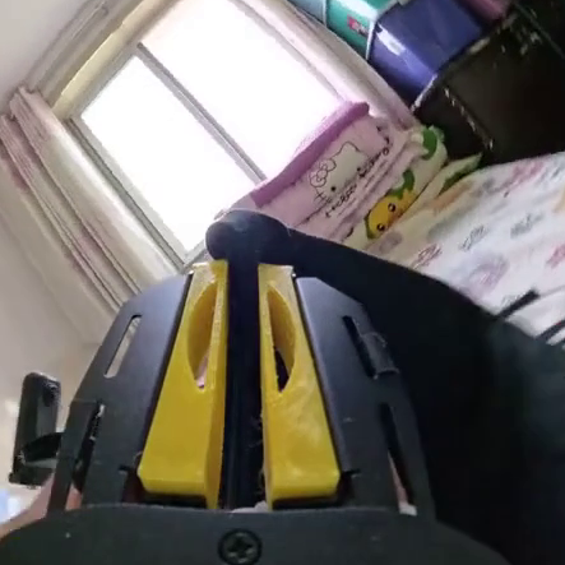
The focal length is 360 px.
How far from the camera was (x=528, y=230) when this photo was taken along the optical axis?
30.90 inches

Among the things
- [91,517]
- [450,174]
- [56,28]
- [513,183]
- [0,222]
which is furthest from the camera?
[0,222]

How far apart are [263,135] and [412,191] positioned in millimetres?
1408

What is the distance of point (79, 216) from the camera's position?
258.5cm

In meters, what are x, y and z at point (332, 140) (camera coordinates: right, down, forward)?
(0.242, -0.656, 1.608)

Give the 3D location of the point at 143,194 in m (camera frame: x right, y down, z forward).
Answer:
(-1.157, -0.741, 2.816)

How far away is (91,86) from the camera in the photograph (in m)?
2.598

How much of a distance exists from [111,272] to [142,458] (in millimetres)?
2943

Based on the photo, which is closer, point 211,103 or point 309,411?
point 309,411

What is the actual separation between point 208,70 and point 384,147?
1718 millimetres

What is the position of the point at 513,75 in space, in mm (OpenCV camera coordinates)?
(1235, -1048, 1499)

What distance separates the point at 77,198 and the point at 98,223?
11.43 inches

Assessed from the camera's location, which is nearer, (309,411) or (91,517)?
(91,517)

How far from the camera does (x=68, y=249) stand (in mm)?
2680

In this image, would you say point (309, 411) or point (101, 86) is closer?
point (309, 411)

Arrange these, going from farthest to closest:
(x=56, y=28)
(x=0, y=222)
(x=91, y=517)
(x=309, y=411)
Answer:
(x=0, y=222), (x=56, y=28), (x=309, y=411), (x=91, y=517)

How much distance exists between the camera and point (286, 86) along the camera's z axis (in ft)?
8.056

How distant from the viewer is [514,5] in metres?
1.376

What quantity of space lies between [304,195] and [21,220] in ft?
8.944

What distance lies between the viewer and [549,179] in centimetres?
88.4

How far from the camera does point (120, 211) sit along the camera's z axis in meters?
2.542

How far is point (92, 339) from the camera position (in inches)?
114.22

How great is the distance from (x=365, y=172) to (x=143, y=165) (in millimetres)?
1961
